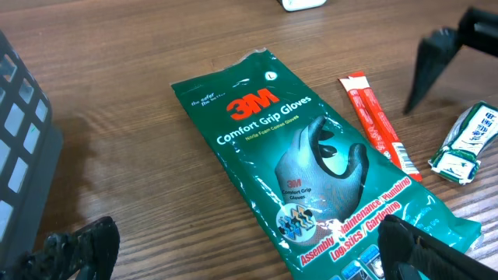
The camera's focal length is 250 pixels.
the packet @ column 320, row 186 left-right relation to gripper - Right.
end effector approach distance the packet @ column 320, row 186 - 4.2 in.
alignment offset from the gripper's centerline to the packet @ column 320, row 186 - 2.4 in right and 2.3 in down.
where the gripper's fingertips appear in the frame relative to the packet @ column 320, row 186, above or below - Below.
